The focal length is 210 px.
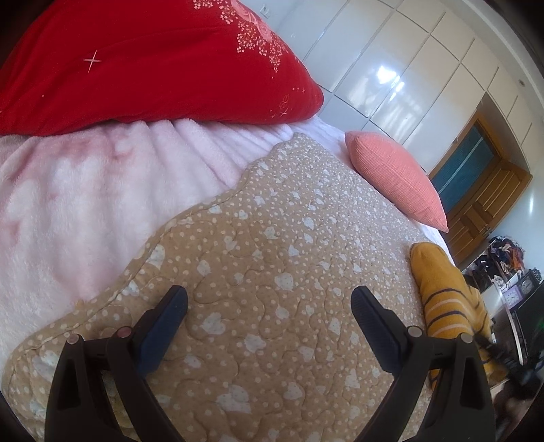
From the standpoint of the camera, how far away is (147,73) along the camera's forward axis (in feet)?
0.479

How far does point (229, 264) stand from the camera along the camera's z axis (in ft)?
0.463

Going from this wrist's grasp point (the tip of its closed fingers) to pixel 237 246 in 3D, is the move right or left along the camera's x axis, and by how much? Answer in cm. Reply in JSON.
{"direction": "left", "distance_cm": 2.4}

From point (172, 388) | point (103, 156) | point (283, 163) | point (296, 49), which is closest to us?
point (172, 388)

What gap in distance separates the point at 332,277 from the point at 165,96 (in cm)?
27.1

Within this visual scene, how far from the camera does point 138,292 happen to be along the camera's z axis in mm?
94

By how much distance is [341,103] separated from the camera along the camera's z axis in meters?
1.678

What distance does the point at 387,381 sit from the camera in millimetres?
126

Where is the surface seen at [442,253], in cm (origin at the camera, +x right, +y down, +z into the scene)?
(31.7, 4.9, 28.4)

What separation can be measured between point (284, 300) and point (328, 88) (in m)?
2.119

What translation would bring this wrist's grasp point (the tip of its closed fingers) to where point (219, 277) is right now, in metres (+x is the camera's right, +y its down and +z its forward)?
(-0.032, -0.002, -0.001)

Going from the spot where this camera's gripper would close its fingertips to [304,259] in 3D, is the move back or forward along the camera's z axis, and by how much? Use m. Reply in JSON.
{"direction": "forward", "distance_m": 0.055}

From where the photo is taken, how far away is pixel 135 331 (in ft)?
0.206

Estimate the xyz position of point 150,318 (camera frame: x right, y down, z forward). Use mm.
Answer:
(-51, 39, 72)

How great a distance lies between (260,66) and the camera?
9.14 inches

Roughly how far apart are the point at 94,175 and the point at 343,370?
0.256m

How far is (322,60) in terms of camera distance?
4.911 feet

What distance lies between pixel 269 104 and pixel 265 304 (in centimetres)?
31.7

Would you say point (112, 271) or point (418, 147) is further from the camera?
point (418, 147)

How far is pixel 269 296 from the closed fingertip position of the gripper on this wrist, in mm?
16

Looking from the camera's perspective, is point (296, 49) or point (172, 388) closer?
point (172, 388)

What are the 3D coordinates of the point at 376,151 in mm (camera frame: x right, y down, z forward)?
(279, -197, 471)

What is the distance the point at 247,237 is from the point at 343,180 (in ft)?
1.002

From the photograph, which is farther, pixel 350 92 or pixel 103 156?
pixel 350 92

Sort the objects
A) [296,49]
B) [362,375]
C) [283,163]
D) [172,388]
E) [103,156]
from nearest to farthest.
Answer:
[172,388], [362,375], [103,156], [283,163], [296,49]

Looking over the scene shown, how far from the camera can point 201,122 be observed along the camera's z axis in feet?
0.932

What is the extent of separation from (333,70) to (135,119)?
205.6 centimetres
